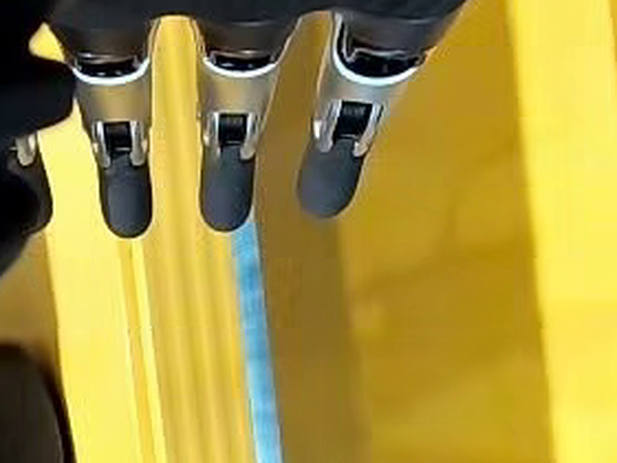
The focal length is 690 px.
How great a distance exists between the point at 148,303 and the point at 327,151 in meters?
0.114

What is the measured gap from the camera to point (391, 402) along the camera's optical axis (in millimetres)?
578

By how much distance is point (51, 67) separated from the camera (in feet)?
0.202

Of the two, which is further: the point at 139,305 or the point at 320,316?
the point at 320,316

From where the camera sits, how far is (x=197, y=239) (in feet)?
0.836

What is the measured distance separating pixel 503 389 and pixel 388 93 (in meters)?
0.393

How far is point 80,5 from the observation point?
0.080 metres

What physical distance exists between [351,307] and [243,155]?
46.5cm

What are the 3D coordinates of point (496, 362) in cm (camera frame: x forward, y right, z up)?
(49.6, 12.7, -9.1)

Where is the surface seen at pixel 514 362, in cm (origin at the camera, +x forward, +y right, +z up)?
(48.4, 13.5, -8.9)

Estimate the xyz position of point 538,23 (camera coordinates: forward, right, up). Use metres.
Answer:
(0.474, 0.136, 0.123)

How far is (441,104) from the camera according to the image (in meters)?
0.530

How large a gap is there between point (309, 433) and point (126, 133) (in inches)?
22.48

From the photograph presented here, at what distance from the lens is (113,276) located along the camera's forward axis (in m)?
0.251

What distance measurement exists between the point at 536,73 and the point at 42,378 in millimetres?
349

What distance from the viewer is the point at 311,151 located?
0.159 metres

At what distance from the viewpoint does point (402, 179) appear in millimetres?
562

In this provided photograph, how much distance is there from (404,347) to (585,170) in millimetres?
190

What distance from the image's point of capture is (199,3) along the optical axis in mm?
84
